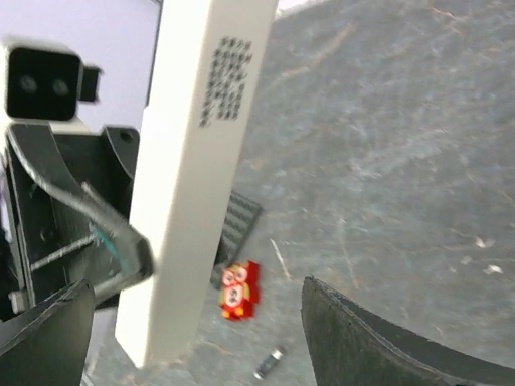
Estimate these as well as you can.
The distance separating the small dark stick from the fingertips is 35.8 cm.
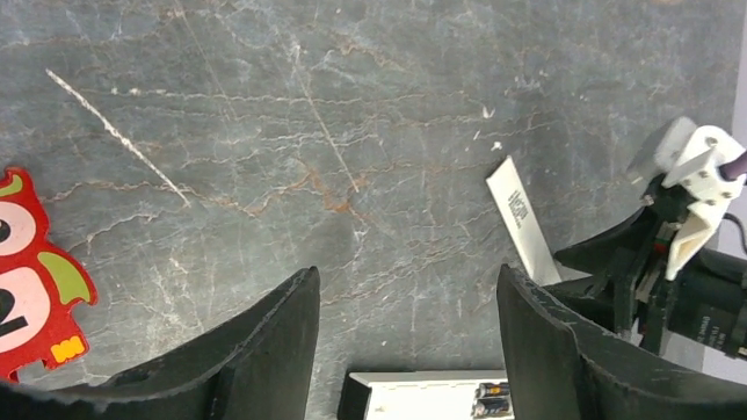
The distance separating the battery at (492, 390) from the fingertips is 21.7 cm.
